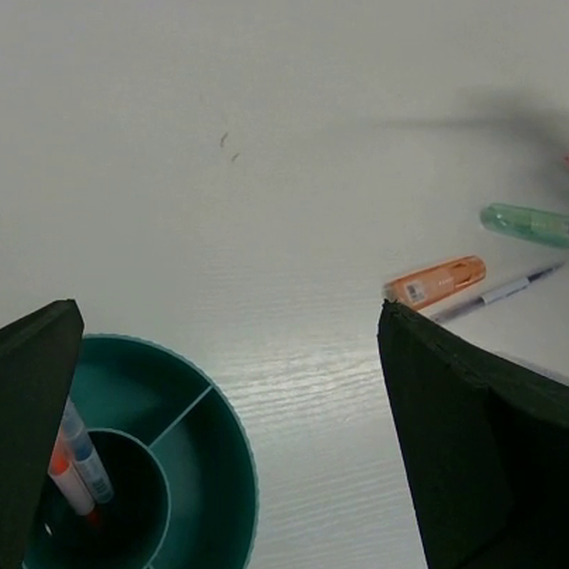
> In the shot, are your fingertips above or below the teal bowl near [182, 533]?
Above.
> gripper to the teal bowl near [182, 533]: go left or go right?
Left.
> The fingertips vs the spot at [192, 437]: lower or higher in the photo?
Higher.
